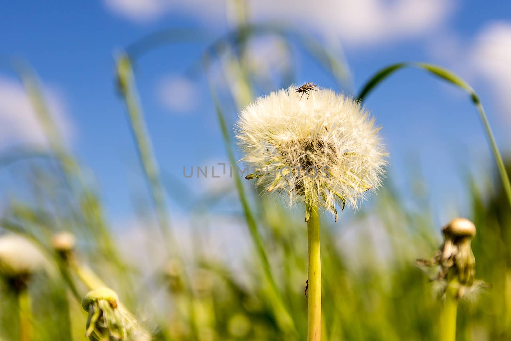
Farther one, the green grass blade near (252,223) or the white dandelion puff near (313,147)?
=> The green grass blade.
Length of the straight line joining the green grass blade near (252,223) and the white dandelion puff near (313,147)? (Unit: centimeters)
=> 4.4 cm.
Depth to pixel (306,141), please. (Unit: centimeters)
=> 15.8 cm.
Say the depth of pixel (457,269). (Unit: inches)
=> 7.0 in.
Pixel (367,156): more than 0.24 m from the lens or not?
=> No.
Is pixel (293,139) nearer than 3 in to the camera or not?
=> No.
